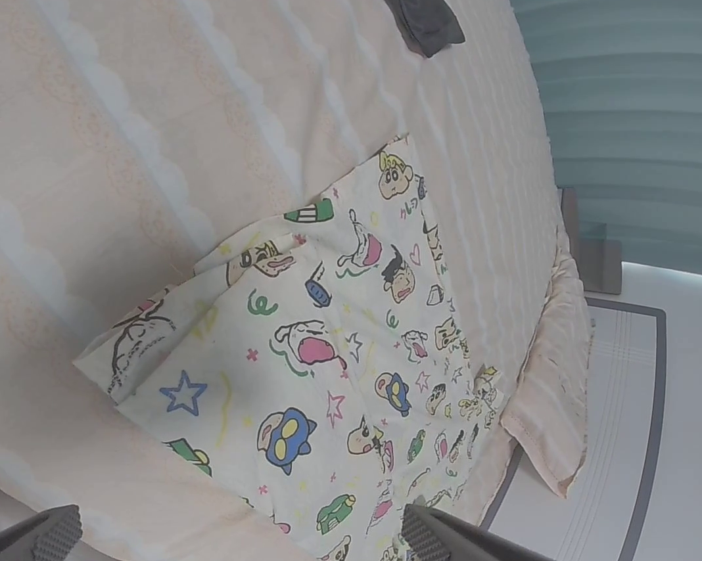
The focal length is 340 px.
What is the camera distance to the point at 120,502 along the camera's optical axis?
126mm

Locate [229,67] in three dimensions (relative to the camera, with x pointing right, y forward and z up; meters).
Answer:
(-0.062, 0.182, 0.129)

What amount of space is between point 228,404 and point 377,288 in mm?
169

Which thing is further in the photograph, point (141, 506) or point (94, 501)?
point (141, 506)

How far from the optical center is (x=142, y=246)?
143mm

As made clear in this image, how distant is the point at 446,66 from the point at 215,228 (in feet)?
1.33

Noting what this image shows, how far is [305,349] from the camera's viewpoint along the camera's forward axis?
0.22 metres

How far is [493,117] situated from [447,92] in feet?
0.67

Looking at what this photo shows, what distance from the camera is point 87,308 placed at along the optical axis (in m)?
0.12

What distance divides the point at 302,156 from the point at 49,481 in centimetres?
24.2

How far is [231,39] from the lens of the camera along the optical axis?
182mm

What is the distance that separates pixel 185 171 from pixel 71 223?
64mm

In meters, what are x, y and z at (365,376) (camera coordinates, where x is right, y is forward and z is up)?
(0.015, 0.294, -0.082)

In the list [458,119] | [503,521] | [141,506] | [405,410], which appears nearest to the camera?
[141,506]

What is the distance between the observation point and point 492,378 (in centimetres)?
54.0

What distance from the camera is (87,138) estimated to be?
4.75 inches

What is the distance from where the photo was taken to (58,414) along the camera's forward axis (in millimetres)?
106

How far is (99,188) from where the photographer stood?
4.95 inches

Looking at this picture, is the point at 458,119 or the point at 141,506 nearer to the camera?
the point at 141,506

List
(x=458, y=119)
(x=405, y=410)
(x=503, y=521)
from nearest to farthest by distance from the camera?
(x=405, y=410), (x=458, y=119), (x=503, y=521)

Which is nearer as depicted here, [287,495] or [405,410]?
[287,495]

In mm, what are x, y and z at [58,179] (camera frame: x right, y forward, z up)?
(-120, 110, 51)

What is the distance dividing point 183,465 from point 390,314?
22.1cm
